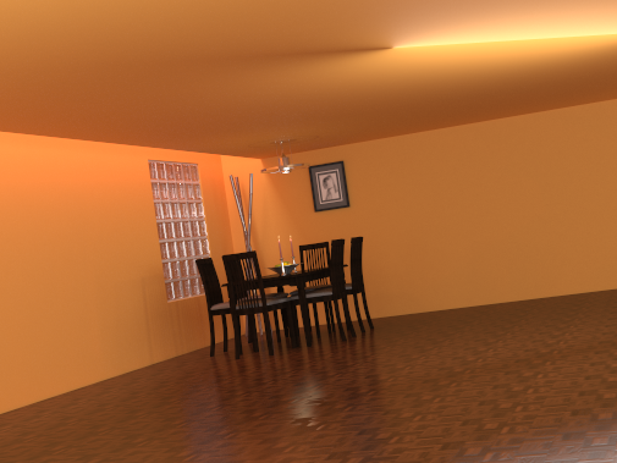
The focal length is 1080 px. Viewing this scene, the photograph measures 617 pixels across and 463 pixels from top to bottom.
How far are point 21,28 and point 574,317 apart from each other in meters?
4.96

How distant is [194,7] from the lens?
409 cm

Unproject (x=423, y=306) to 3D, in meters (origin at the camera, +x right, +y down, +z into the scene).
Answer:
(1.10, 0.71, 10.38)

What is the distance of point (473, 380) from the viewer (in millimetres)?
5311

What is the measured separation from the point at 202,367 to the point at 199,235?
2.39 metres

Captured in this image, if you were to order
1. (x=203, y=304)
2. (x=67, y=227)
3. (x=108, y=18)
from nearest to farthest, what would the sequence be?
(x=108, y=18) → (x=67, y=227) → (x=203, y=304)

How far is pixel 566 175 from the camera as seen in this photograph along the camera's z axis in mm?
9933

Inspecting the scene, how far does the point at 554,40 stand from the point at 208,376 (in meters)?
3.17

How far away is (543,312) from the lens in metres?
8.54

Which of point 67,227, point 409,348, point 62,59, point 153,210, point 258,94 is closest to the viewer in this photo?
point 62,59

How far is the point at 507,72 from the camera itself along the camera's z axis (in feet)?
23.1

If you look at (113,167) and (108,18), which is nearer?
(108,18)

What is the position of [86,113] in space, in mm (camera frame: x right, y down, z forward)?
(-1285, -686, 6299)

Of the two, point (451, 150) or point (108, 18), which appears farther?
point (451, 150)

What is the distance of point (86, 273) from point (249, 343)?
1984 mm

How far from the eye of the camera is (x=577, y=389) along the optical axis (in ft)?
15.1

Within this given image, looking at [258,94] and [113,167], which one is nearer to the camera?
[258,94]

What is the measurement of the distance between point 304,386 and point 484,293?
4.50 metres

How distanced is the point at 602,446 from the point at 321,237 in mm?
7319

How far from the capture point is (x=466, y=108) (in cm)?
881

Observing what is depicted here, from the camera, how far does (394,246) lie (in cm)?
1045

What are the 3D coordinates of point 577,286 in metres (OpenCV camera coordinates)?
(2.48, 0.51, 9.93)

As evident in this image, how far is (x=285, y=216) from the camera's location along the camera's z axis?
10778mm
